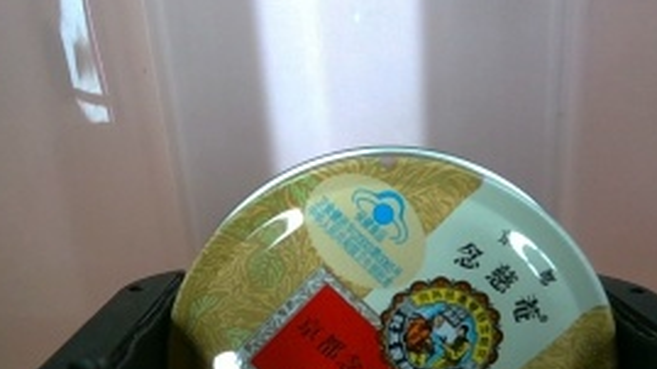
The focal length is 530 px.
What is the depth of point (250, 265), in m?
0.074
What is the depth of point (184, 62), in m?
0.186
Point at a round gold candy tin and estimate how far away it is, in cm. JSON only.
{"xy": [394, 343], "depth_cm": 7.5}
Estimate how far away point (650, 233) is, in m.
0.206
